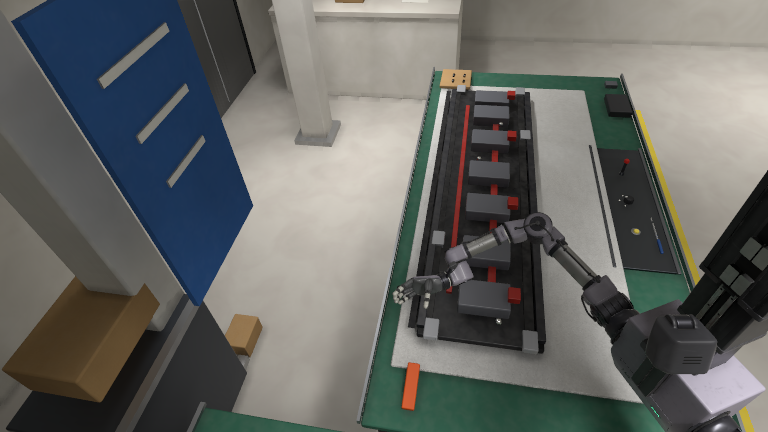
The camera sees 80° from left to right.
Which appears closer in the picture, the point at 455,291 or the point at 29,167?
the point at 29,167

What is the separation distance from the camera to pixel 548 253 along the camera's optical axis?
60.58 inches

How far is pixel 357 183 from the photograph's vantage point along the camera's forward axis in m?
3.898

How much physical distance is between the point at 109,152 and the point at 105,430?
4.135ft

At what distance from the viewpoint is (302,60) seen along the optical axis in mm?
3746

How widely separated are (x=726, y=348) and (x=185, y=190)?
57.71 inches

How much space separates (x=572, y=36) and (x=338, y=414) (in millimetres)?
4943

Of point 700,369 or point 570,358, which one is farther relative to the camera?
point 570,358

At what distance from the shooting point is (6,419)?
264.8 centimetres

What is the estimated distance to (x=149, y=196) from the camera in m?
1.231

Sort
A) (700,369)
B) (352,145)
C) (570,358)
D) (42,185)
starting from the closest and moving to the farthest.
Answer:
(700,369) → (42,185) → (570,358) → (352,145)

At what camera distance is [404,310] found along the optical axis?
2.048 m

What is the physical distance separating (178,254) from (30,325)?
223.7 centimetres

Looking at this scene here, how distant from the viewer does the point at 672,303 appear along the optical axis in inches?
50.98

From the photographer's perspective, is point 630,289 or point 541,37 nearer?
point 630,289

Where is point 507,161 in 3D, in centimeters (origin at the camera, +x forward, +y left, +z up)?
(265.8, -71.9, 31.7)

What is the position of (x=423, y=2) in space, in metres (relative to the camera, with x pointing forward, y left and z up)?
(4.236, -0.366, 1.980)

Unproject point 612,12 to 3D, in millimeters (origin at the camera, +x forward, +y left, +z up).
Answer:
(5109, -2556, 2277)

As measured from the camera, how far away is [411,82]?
15.173 ft

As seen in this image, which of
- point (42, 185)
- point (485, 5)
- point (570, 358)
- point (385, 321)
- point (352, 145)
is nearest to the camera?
point (42, 185)

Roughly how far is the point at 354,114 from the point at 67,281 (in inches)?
110.91

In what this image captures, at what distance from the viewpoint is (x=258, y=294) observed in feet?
10.357

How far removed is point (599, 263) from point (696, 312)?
1134 millimetres
